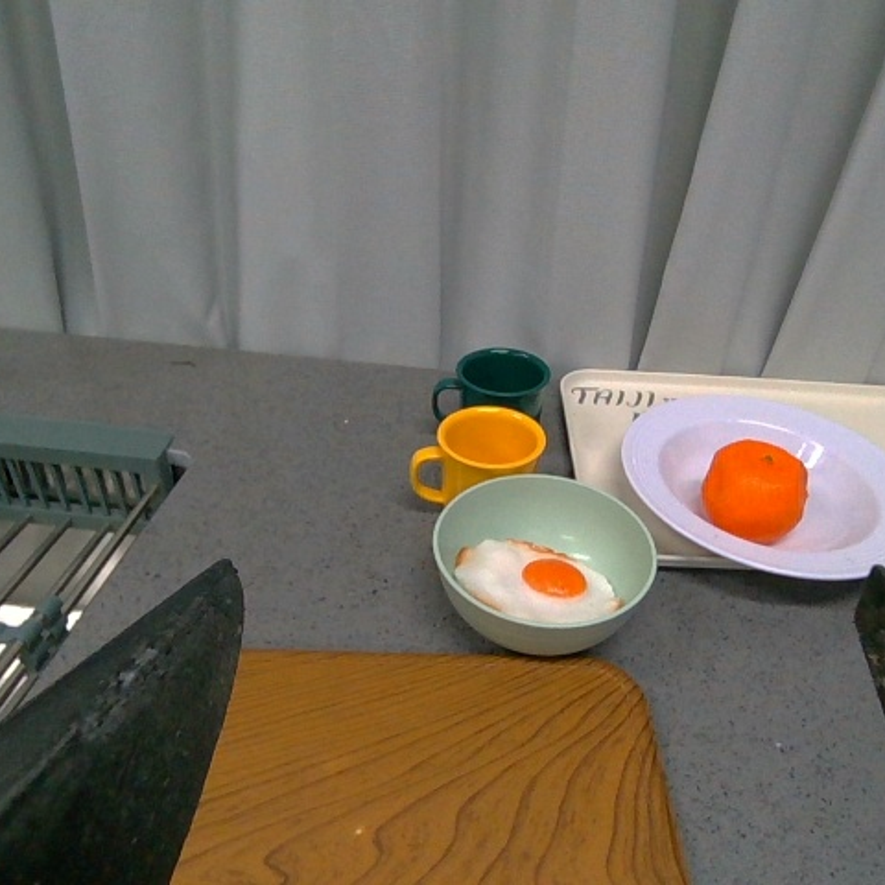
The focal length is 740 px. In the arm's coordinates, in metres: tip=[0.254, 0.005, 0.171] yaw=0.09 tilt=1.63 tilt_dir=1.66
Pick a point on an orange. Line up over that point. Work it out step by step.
Orange: at (756, 491)
Going straight down, the gripper lands: below the image
Error right in the image ≈ 0.192 m
Error up in the image ≈ 0.357 m
Image right, in the arm's axes = (cos(yaw), sin(yaw)) = (cos(0.09), sin(0.09)) = (0.996, 0.090)
Image up, in the arm's axes = (-sin(yaw), cos(yaw)) = (-0.090, 0.996)
Move = error right × image right + error up × image up = 0.192 × (0.996, 0.090) + 0.357 × (-0.090, 0.996) = (0.159, 0.373) m
Goal = tip + move = (0.254, 0.005) + (0.159, 0.373) = (0.413, 0.378) m
Length of the move = √(0.159² + 0.373²) = 0.405 m
Lined up already (within 0.02 m)? 0.405 ≥ 0.02, so no
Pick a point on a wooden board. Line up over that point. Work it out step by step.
Wooden board: at (434, 773)
Going straight down, the gripper lands: below the image
Error right in the image ≈ -0.023 m
Error up in the image ≈ 0.170 m
Image right, in the arm's axes = (cos(yaw), sin(yaw)) = (cos(0.09), sin(0.09)) = (0.996, 0.090)
Image up, in the arm's axes = (-sin(yaw), cos(yaw)) = (-0.090, 0.996)
Move = error right × image right + error up × image up = -0.023 × (0.996, 0.090) + 0.170 × (-0.090, 0.996) = (-0.038, 0.167) m
Goal = tip + move = (0.254, 0.005) + (-0.038, 0.167) = (0.216, 0.172) m
Length of the move = √((-0.038)² + 0.167²) = 0.171 m
Lined up already (within 0.02 m)? 0.171 ≥ 0.02, so no
